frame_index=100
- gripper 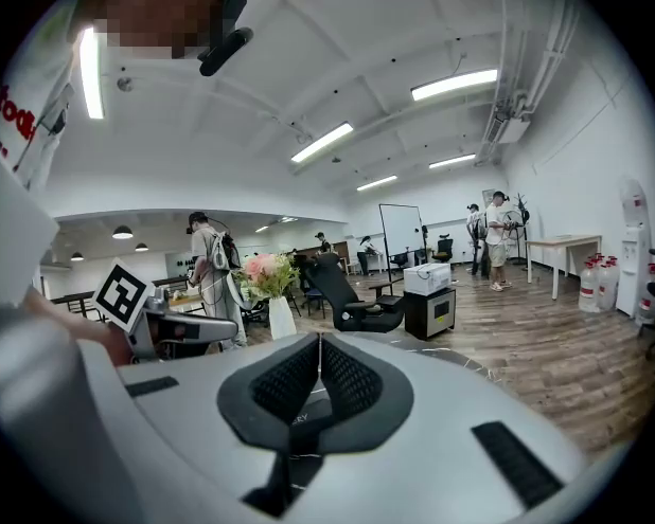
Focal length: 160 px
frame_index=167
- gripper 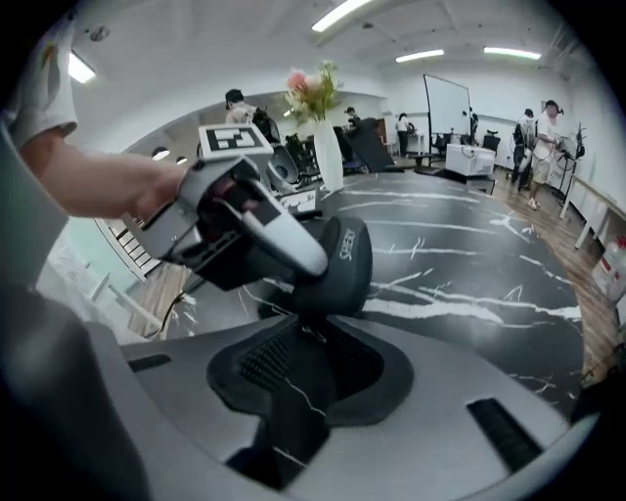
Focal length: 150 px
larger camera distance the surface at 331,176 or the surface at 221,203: surface at 331,176
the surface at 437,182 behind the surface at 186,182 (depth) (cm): 27
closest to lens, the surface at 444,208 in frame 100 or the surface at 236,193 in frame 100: surface at 236,193 in frame 100
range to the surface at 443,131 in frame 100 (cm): 256
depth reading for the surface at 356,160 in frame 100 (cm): 386
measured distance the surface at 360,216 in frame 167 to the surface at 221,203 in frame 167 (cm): 26
